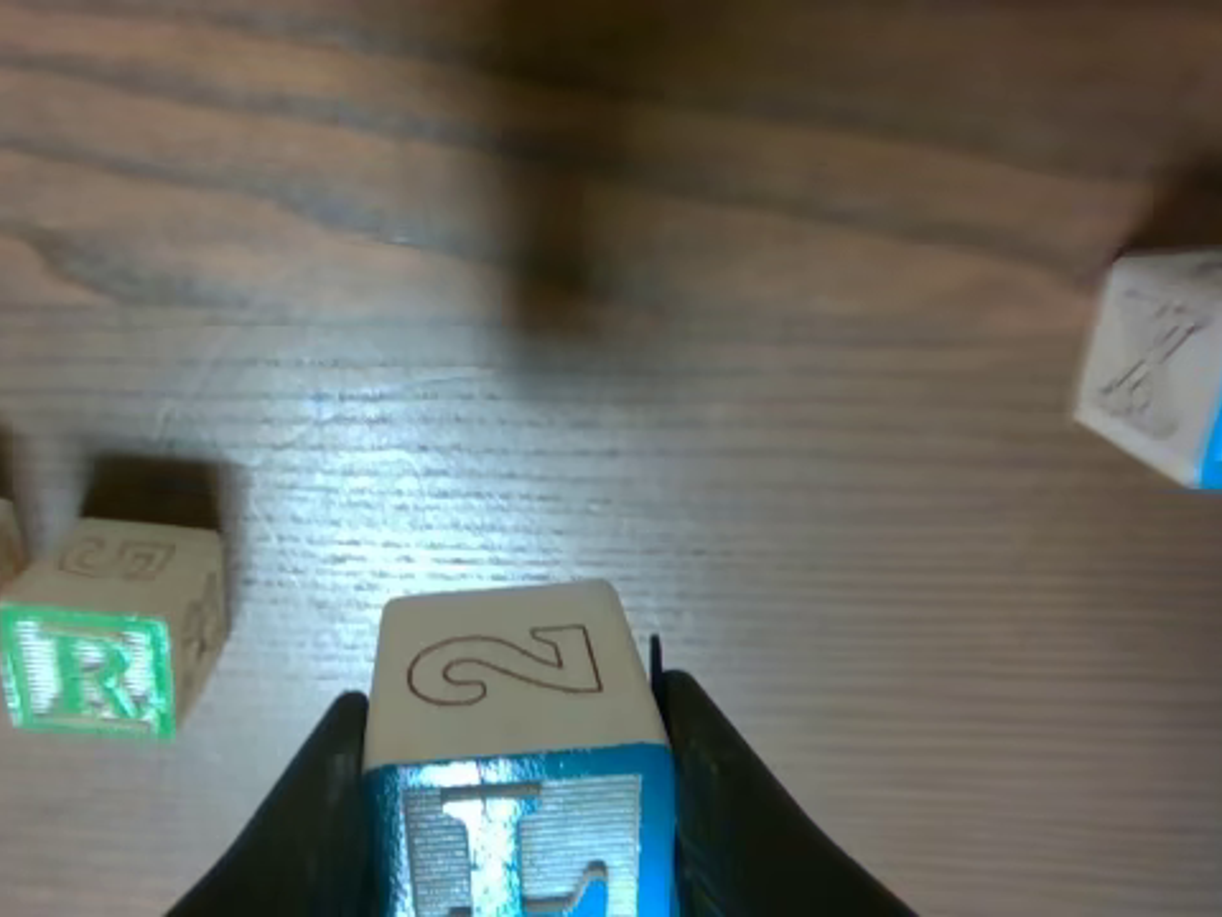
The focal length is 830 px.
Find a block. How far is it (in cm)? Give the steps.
Location: (520, 780)
Edges: (365, 750), (668, 750)
Size in the image = 668 - 365 = 303 px
Actual size ~ 2.9 cm
Depth = focal length * actual size / size in the image = 830 * 2.9 / 303 = 7.9 cm
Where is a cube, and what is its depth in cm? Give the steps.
Location: (113, 625)
Edges: (102, 735), (118, 524)
Size in the image = sqrt((118 - 102)**2 + (735 - 524)**2) = 212 px
Actual size ~ 3.9 cm
Depth = focal length * actual size / size in the image = 830 * 3.9 / 212 = 15.3 cm
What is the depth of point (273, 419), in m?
0.156
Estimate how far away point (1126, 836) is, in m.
0.194
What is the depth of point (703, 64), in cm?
13.0
